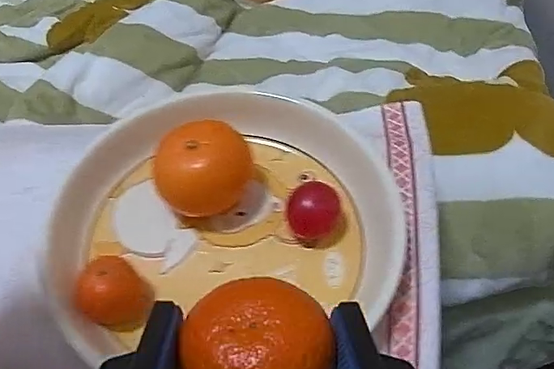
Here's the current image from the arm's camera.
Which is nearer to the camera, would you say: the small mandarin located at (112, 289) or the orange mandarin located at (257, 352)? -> Should be the orange mandarin.
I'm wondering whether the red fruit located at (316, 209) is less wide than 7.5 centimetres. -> yes
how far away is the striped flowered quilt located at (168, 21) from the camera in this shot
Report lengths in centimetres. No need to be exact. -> Roughly 68 centimetres.
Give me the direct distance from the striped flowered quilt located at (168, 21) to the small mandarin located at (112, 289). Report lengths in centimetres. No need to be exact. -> About 53 centimetres, straight-line.
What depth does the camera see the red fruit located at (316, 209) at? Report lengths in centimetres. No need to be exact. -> 27 centimetres or so.
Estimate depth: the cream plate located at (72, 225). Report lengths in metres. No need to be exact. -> 0.28 metres or so.
